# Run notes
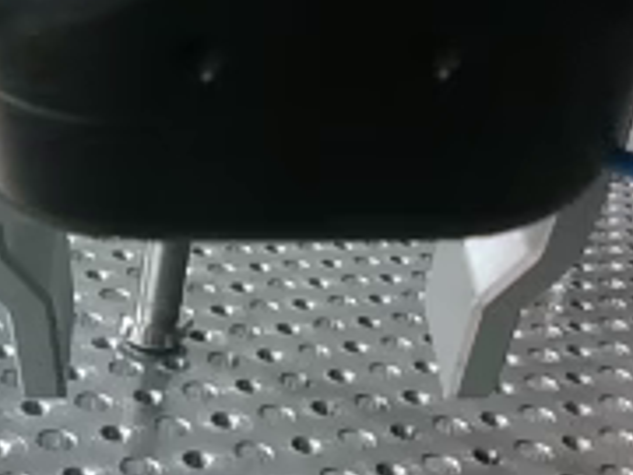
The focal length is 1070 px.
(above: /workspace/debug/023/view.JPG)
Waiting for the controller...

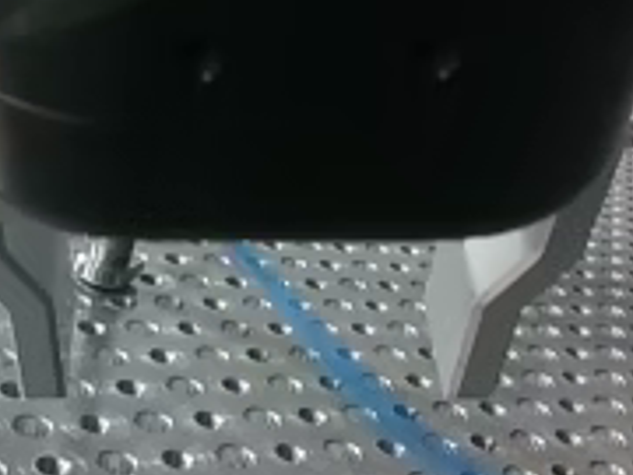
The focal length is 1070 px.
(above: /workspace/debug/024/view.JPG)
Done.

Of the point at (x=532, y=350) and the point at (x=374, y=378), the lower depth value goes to the point at (x=374, y=378).
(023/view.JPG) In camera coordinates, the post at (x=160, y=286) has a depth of 27.2 cm.
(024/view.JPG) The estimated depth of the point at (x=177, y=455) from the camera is 22.6 cm.
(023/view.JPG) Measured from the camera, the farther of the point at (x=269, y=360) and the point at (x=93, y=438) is the point at (x=269, y=360).
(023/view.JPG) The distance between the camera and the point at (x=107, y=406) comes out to 24.8 cm.
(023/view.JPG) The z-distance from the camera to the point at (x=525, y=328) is 34.1 cm.
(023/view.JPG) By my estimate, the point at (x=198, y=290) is 31.9 cm from the camera.
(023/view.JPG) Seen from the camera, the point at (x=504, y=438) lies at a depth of 27.0 cm.
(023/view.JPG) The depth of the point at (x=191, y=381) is 26.5 cm.
